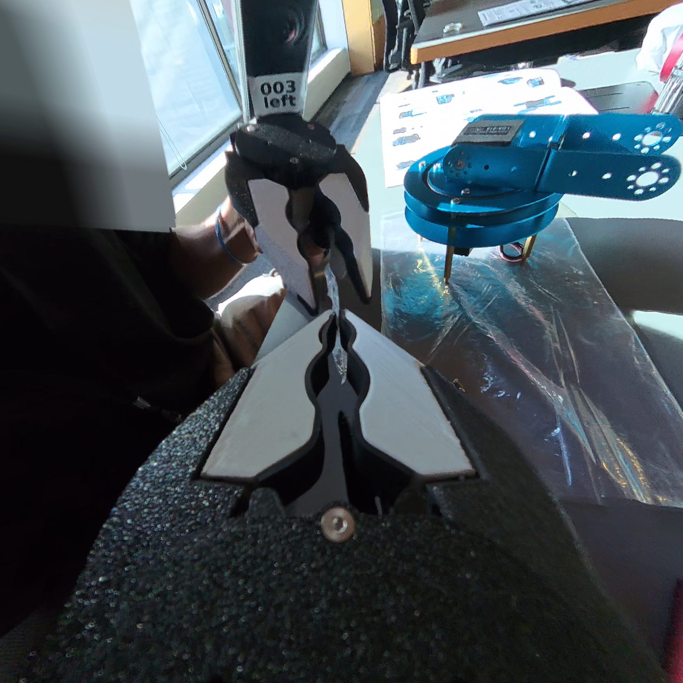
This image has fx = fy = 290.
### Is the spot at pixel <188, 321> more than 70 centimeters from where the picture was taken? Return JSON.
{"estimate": false}

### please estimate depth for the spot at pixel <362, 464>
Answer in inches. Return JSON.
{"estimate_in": 2.9}

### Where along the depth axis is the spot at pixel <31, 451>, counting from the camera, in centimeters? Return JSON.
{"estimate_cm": 20.6}

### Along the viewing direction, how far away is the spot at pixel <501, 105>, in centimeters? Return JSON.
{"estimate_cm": 45.7}

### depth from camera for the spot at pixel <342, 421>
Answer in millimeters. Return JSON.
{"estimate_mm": 204}

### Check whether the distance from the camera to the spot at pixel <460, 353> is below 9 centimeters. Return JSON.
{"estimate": false}

